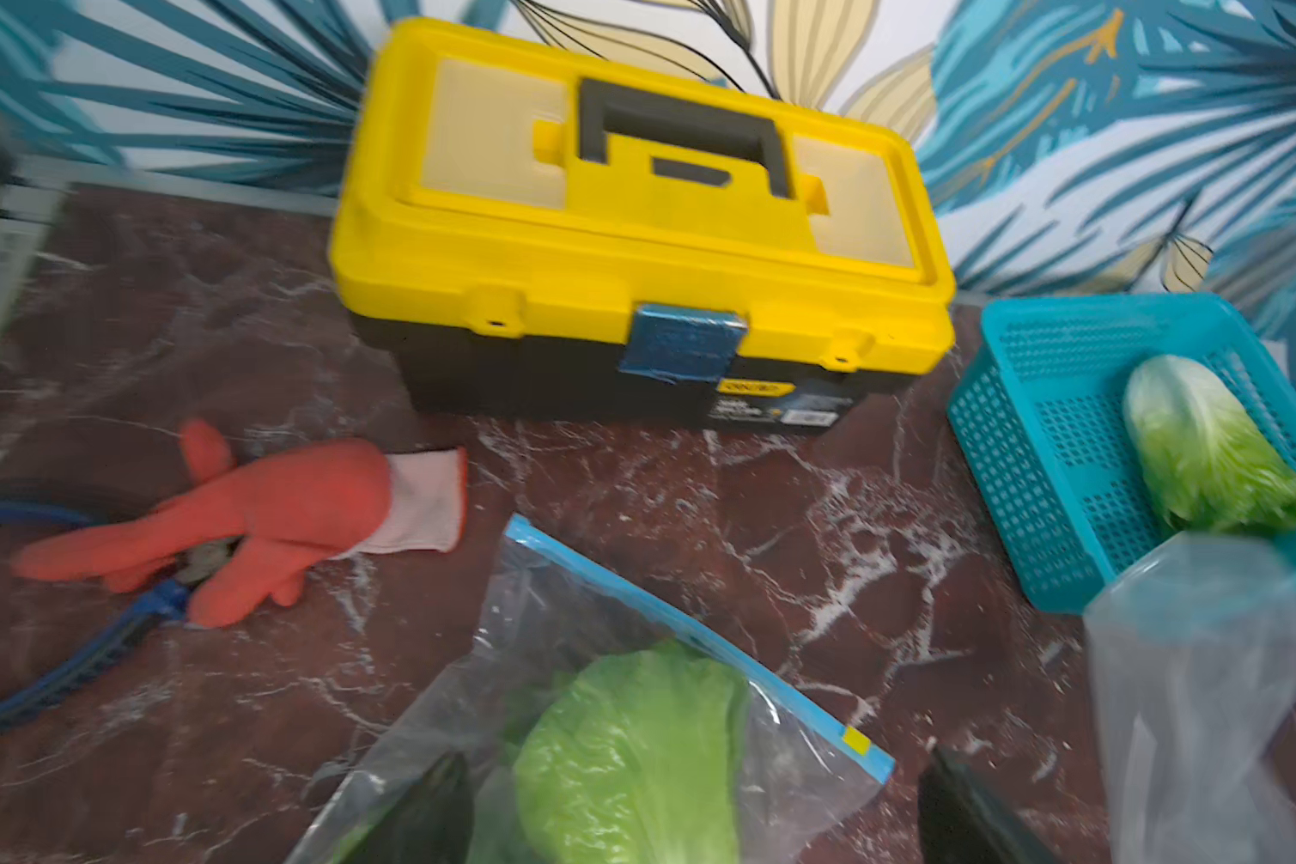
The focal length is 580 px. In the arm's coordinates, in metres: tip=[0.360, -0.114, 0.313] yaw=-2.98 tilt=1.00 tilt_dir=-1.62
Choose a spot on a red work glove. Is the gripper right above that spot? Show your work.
Red work glove: at (328, 500)
Where the gripper would land: (552, 779)
Error right in the picture ~ -0.144 m
Error up in the picture ~ 0.139 m
Picture right, in the arm's axes = (cos(yaw), sin(yaw)) = (cos(-2.98), sin(-2.98)) = (-0.987, -0.161)
Picture up, in the arm's axes = (-sin(yaw), cos(yaw)) = (0.161, -0.987)
Move = error right * picture right + error up * picture up = -0.144 * (-0.987, -0.161) + 0.139 * (0.161, -0.987) = (0.165, -0.114) m
Target = tip + move = (0.360, -0.114) + (0.165, -0.114) = (0.525, -0.228) m
Length of the move = sqrt(0.165**2 + (-0.114)**2) = 0.201 m
Lined up (within 0.02 m)? 0.201 >= 0.02, so no
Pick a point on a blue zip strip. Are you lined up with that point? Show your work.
Blue zip strip: at (878, 764)
Where the gripper would land: (552, 779)
Error right in the picture ~ 0.177 m
Error up in the picture ~ 0.007 m
Picture right, in the arm's axes = (cos(yaw), sin(yaw)) = (cos(-2.98), sin(-2.98)) = (-0.987, -0.161)
Picture up, in the arm's axes = (-sin(yaw), cos(yaw)) = (0.161, -0.987)
Move = error right * picture right + error up * picture up = 0.177 * (-0.987, -0.161) + 0.007 * (0.161, -0.987) = (-0.174, -0.035) m
Target = tip + move = (0.360, -0.114) + (-0.174, -0.035) = (0.186, -0.149) m
Length of the move = sqrt((-0.174)**2 + (-0.035)**2) = 0.177 m
Lined up (within 0.02 m)? 0.177 >= 0.02, so no
